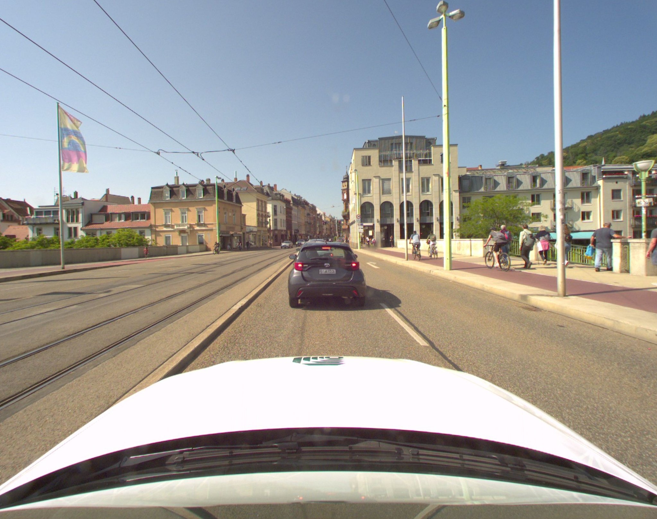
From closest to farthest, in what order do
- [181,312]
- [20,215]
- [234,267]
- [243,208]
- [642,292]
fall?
1. [181,312]
2. [642,292]
3. [234,267]
4. [243,208]
5. [20,215]

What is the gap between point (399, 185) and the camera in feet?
148

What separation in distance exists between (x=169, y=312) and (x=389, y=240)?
47549 mm

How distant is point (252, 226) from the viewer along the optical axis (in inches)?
2529

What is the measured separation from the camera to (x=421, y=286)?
10224 mm

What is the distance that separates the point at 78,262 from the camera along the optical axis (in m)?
24.0

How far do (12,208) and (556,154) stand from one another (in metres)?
110

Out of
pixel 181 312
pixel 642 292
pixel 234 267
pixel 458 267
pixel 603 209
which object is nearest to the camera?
pixel 181 312

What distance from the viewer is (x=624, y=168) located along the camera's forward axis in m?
44.6

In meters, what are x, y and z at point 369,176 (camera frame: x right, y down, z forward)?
(5.88, -12.13, 45.23)

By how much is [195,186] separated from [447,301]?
158 ft

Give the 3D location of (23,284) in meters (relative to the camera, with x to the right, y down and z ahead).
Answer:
(-13.21, 1.05, 12.85)

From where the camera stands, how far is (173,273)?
14876mm

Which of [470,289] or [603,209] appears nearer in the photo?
[470,289]

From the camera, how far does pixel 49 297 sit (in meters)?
8.43

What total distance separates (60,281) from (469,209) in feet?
129

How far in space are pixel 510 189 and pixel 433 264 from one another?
123ft

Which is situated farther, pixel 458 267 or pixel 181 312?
pixel 458 267

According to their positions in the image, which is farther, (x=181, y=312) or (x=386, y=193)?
(x=386, y=193)

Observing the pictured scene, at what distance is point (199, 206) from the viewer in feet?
155

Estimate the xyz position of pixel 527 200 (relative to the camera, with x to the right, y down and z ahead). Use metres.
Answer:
(28.13, -8.41, 45.28)

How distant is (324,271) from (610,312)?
16.9ft

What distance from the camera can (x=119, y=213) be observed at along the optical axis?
49.4m
